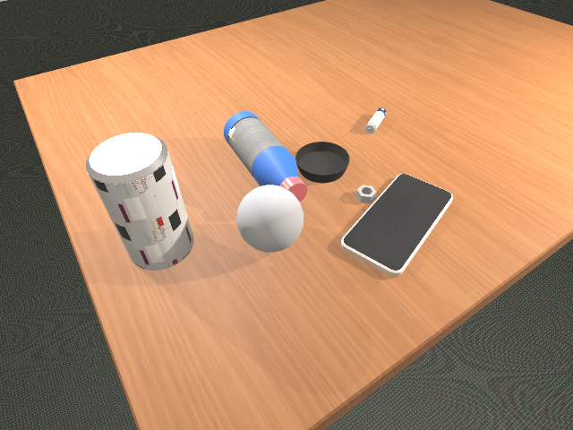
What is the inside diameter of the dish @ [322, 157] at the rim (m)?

0.065 m

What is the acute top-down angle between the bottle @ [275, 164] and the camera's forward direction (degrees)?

27 degrees

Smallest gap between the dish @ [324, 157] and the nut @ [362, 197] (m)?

0.030 m

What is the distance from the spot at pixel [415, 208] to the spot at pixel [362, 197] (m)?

0.059 m

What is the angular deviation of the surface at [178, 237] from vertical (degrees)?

0 degrees

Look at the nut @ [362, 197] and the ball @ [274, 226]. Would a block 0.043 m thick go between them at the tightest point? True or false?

true

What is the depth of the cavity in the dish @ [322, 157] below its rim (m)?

0.012 m

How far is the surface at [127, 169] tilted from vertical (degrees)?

88 degrees

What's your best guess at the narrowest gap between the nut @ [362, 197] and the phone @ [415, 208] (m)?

0.004 m

